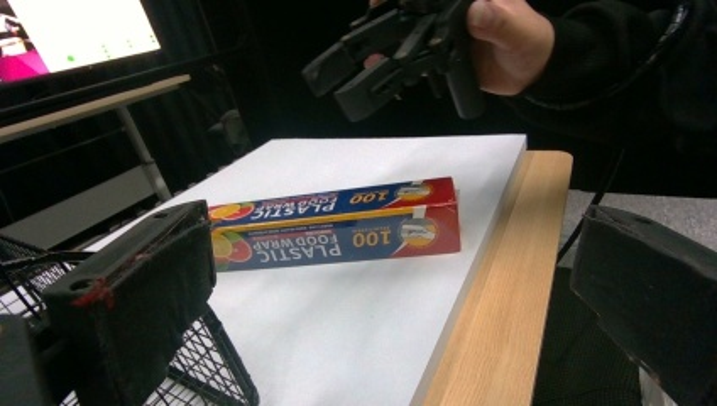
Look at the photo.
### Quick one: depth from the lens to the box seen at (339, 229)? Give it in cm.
About 33.8 cm

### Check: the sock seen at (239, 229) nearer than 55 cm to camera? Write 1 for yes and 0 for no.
Not found

